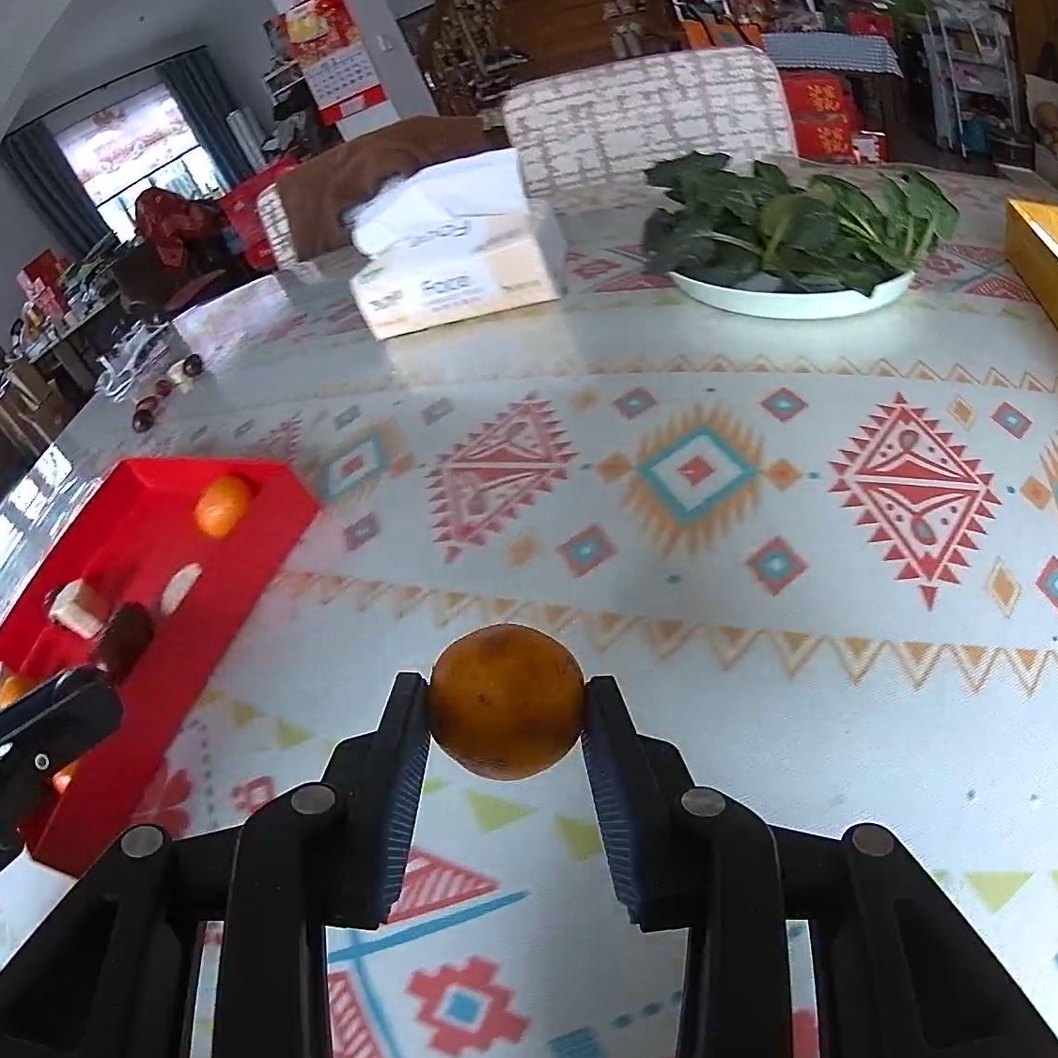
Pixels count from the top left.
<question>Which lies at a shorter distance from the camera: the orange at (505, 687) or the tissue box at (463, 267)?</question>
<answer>The orange</answer>
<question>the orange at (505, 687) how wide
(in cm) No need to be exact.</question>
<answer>3cm</answer>
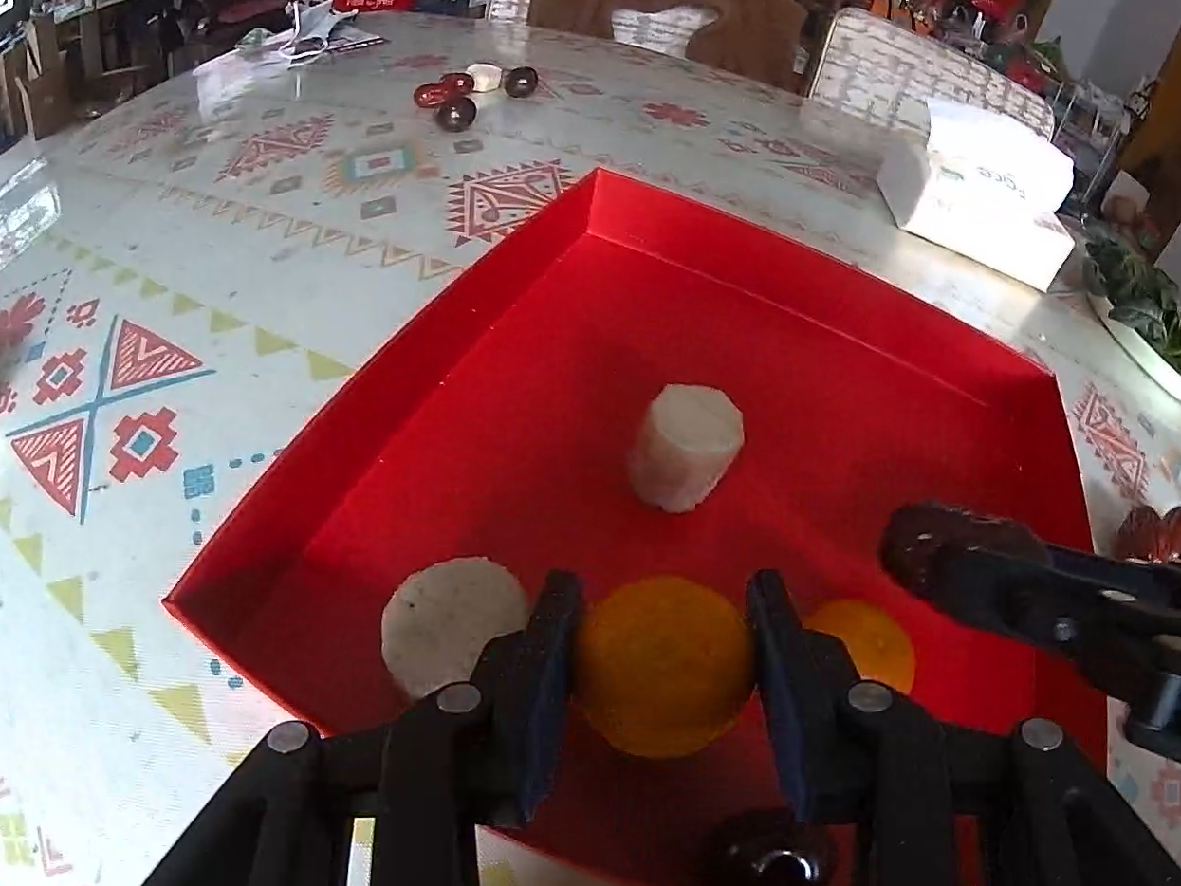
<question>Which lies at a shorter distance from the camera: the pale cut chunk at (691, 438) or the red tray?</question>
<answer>The pale cut chunk</answer>
